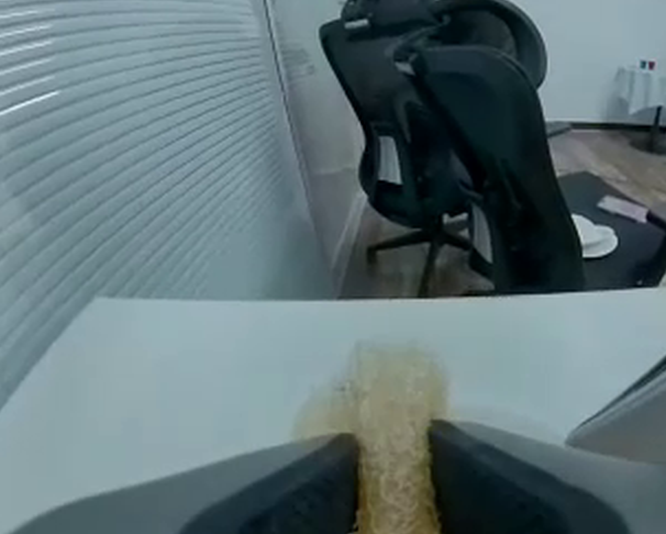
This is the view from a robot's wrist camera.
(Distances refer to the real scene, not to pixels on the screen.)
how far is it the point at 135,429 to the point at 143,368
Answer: roughly 5.4 centimetres
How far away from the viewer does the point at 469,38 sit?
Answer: Somewhere near 45.9 centimetres.
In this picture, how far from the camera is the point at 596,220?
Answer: The camera is 76.3 centimetres from the point at 596,220.
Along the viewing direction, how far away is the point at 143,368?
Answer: 23.4 centimetres or so.
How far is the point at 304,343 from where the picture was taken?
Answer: 22.7 centimetres from the camera.
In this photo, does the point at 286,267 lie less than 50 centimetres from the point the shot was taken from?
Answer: No.
